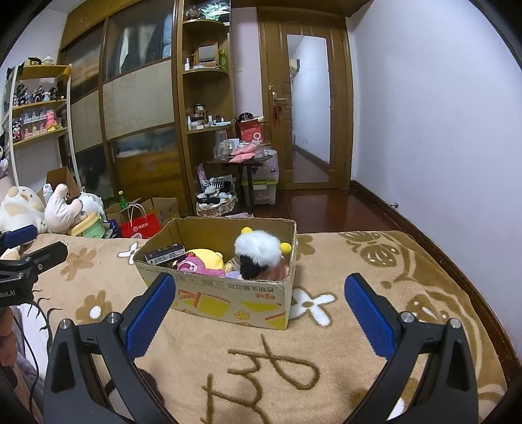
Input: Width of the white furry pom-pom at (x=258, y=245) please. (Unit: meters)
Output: 0.041 meters
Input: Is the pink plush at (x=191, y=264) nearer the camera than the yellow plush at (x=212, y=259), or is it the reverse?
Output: the pink plush
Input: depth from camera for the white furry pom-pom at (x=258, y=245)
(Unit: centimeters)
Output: 23.8 centimeters
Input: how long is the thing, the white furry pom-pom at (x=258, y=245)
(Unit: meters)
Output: 0.059 meters
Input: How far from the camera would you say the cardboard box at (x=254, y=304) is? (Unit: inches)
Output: 9.7 inches
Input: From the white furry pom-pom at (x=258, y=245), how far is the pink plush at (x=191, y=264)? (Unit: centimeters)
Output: 12.5 centimeters
